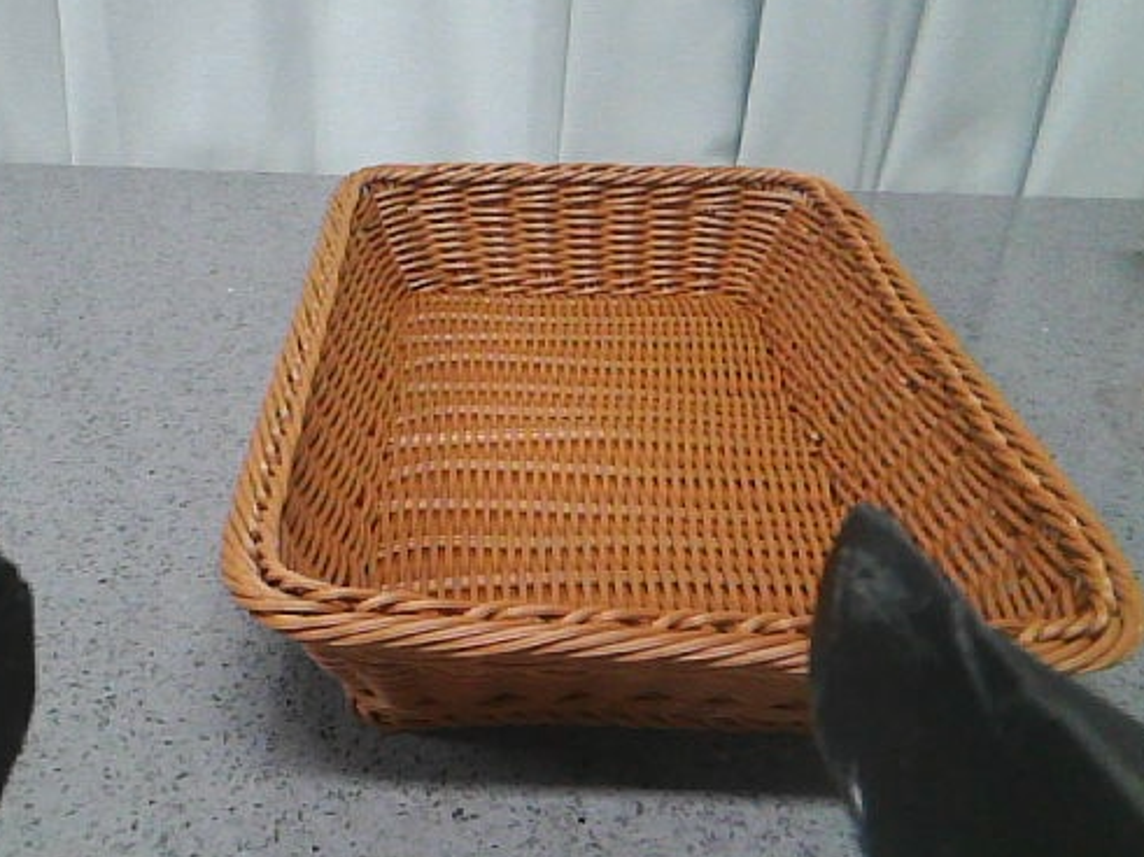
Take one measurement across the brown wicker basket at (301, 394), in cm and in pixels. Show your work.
True span ≈ 24.1 cm
Opposite edges: (253, 444), (1045, 449)
Apparent span = sqrt((1045 - 253)^2 + (449 - 444)^2) = 792 px
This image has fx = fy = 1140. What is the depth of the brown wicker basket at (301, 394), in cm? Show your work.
Depth = focal length * true span / apparent span = 1140 * 24.1 / 792 = 34.7 cm
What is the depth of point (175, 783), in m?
0.314
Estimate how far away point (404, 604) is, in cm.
27.9
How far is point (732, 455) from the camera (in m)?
0.448
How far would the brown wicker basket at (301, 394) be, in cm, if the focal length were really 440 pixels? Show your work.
Depth = focal length * true span / apparent span = 440 * 24.1 / 792 = 13.4 cm
